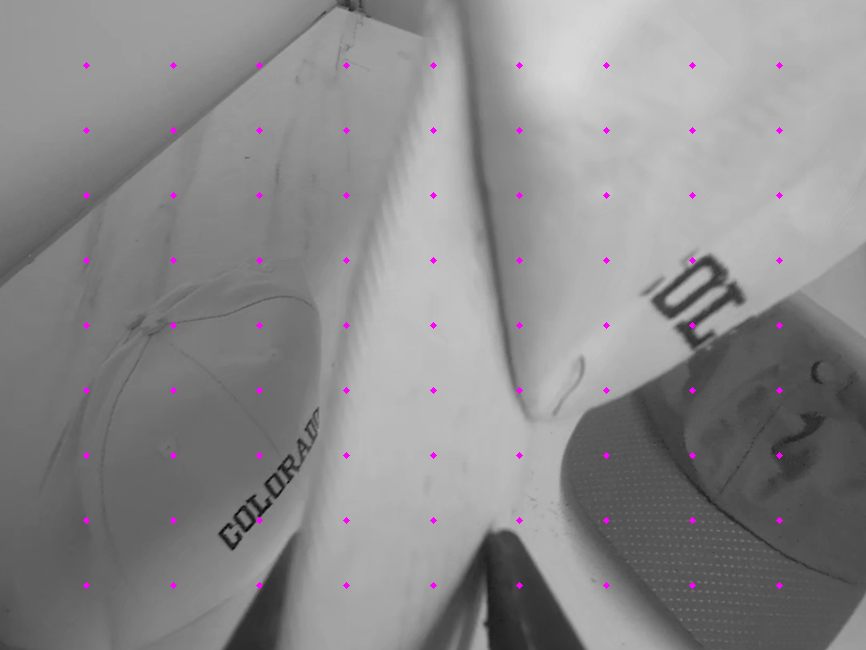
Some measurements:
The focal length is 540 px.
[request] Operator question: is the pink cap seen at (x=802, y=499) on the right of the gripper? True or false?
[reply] true
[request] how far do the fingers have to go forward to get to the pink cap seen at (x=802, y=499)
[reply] Roughly 16.6 cm.
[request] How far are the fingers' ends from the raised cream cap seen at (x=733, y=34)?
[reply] The gap is 9.2 cm.
